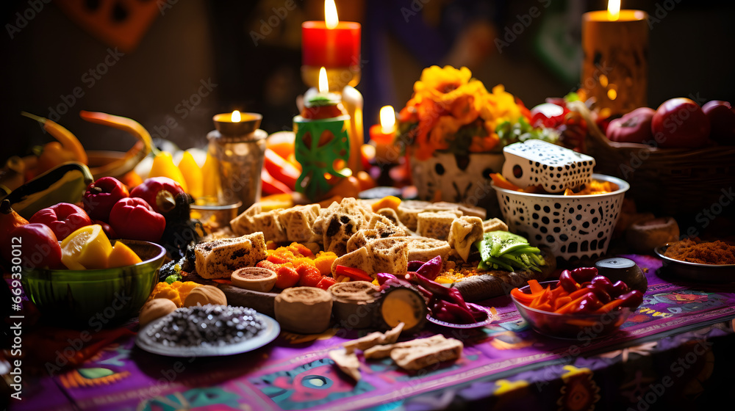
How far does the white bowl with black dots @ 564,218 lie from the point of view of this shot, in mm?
Approx. 1222mm

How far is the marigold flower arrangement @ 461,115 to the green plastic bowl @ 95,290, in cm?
Approx. 63cm

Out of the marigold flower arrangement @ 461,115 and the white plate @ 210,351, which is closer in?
The white plate

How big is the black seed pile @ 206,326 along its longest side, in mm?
Approx. 127mm

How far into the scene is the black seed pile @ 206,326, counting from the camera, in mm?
Approx. 957mm

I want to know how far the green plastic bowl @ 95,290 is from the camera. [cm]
Approx. 101cm

